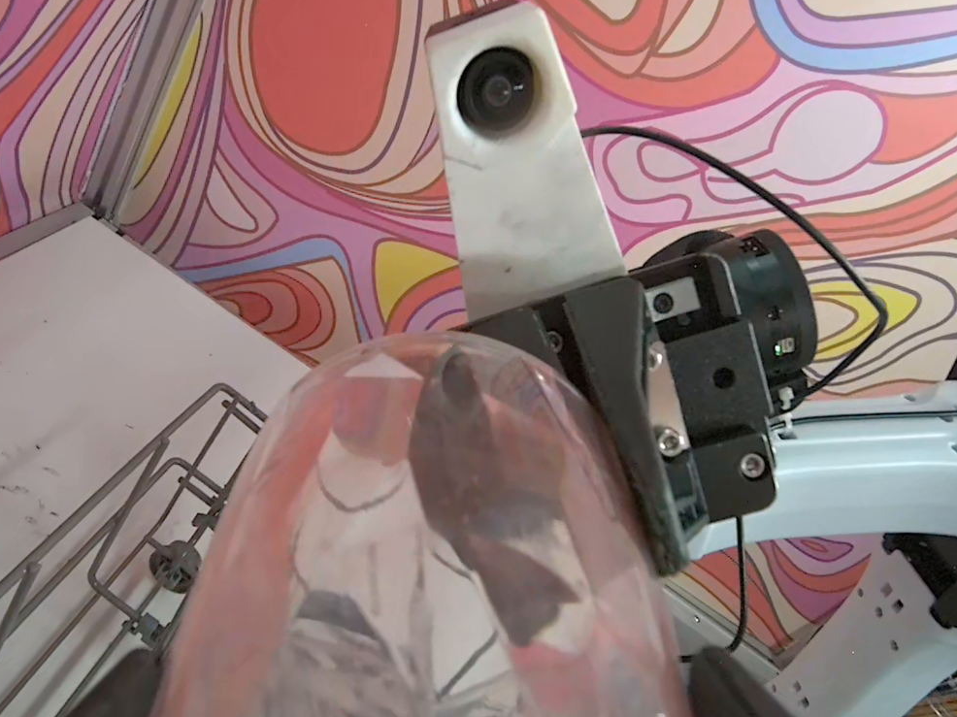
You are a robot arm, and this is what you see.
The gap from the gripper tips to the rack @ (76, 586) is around 423 millimeters.
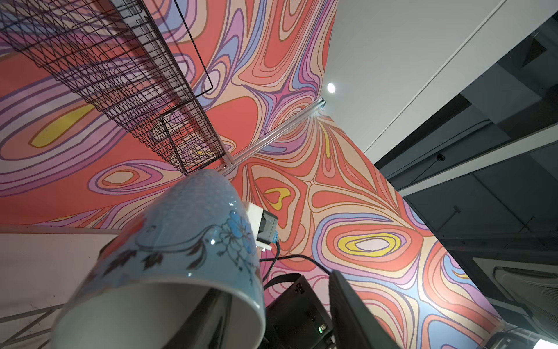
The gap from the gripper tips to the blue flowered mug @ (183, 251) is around 47 millimeters.
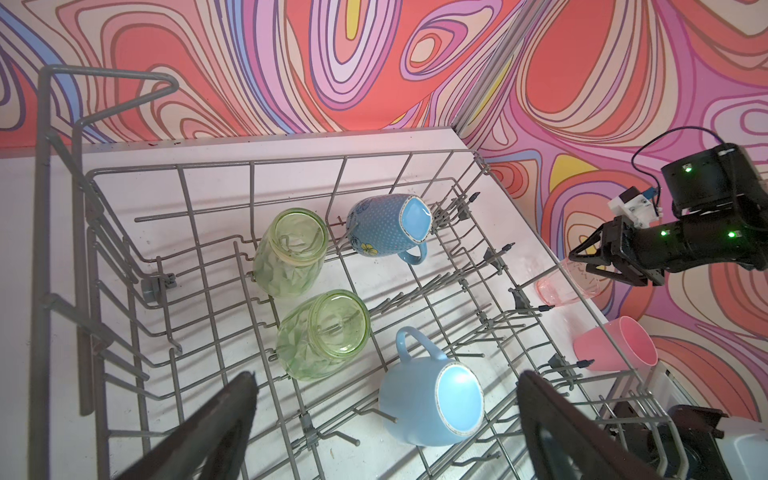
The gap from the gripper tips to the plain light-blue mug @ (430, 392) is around 185 millimeters.
